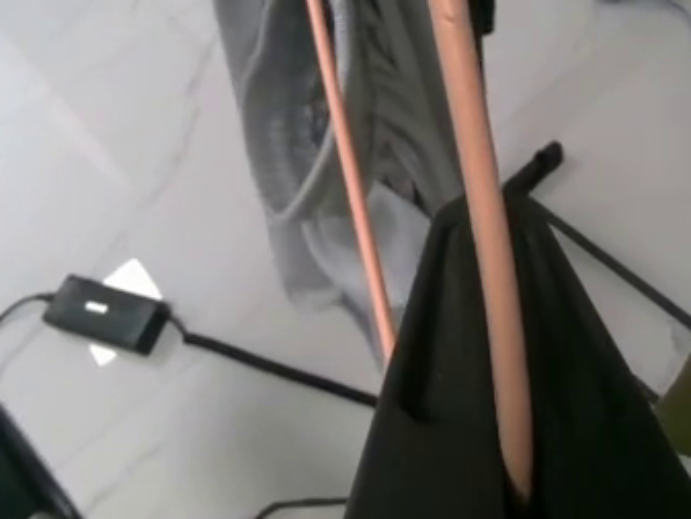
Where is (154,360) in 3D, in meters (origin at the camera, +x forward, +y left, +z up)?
(1.224, 0.334, -0.176)

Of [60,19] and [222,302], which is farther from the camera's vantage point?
[60,19]

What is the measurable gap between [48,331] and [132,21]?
0.853 metres

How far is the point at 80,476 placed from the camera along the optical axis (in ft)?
3.751

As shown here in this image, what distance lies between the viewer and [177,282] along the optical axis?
1.311m

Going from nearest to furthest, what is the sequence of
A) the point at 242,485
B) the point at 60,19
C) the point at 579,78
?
the point at 242,485 < the point at 579,78 < the point at 60,19

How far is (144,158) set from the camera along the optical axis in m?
1.485

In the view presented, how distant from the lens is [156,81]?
160.1cm

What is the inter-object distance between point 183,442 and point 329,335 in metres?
0.293

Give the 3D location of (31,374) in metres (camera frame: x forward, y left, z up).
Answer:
(1.253, 0.553, -0.202)

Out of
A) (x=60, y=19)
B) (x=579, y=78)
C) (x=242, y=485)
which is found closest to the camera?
(x=242, y=485)

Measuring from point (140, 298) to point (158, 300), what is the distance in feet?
0.113

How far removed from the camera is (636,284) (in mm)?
1105

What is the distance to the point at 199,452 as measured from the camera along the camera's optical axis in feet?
3.687

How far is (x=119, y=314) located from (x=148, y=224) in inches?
8.95

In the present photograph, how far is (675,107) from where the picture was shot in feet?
4.138

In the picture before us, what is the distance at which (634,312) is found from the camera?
108.8 cm

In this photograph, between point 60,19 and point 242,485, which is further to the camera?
point 60,19

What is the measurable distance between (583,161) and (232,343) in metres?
0.744

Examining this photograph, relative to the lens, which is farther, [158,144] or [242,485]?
[158,144]

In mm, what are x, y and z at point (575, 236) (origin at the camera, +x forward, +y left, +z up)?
(1168, -415, 41)

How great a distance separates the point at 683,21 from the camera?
4.465ft

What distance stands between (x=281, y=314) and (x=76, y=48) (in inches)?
38.13
